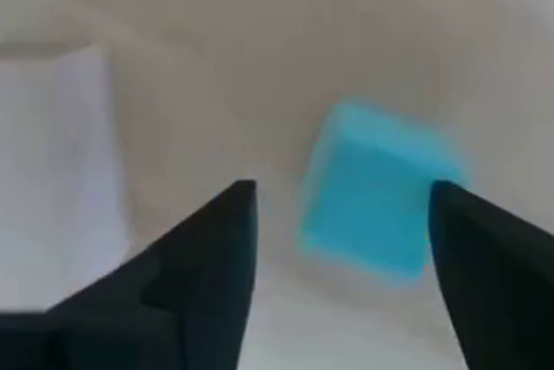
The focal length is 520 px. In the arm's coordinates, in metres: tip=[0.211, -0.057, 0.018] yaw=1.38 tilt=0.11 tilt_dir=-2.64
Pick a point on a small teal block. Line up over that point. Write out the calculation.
Small teal block: pixel (383, 156)
Where the gripper would land: (345, 189)
Offset right in the image ≈ 0.009 m
Offset up in the image ≈ 0.008 m
Image right, in the arm's axes = (cos(yaw), sin(yaw)) = (cos(1.38), sin(1.38)) = (0.190, 0.982)
Image up, in the arm's axes = (-sin(yaw), cos(yaw)) = (-0.982, 0.190)
Move = offset right × image right + offset up × image up = 0.009 × (0.190, 0.982) + 0.008 × (-0.982, 0.190) = (-0.006, 0.010) m
Goal = tip + move = (0.211, -0.057) + (-0.006, 0.010) = (0.205, -0.047) m
Distance to move = √((-0.006)² + 0.010²) = 0.012 m
Lined up before moving (within 0.02 m)? 0.012 < 0.02, so yes
